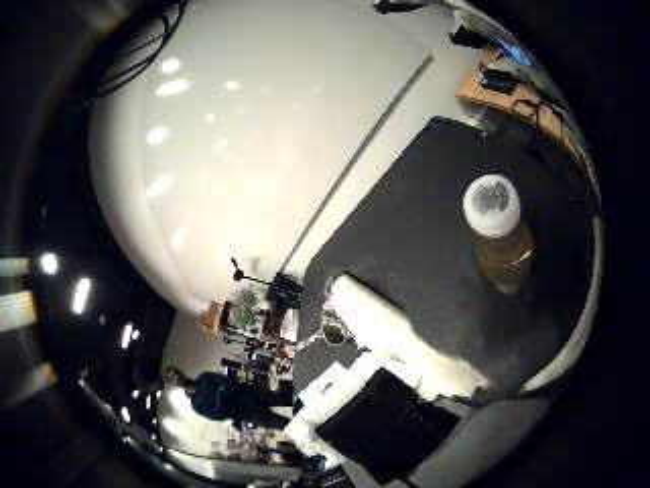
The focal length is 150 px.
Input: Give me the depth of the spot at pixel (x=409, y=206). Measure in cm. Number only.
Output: 42.7
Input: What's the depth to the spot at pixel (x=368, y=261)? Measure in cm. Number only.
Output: 52.3
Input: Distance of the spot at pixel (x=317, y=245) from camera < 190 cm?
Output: Yep.
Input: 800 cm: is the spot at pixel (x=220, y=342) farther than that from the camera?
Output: Nope.
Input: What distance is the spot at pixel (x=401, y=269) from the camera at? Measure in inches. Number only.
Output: 15.0
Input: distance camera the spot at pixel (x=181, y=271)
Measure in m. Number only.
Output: 1.563
